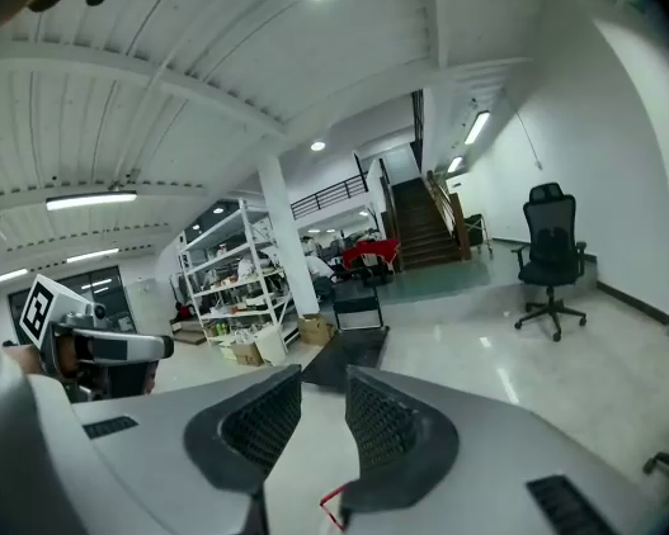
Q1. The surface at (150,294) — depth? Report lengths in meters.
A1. 4.190 m

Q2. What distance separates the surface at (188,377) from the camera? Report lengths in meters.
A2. 1.987 m

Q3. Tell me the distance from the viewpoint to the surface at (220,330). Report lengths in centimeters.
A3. 294.2 cm

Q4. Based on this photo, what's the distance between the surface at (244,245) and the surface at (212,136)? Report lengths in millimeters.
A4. 1475 mm

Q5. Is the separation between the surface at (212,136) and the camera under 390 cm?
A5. yes

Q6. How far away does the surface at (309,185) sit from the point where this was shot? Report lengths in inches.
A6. 337.8 in

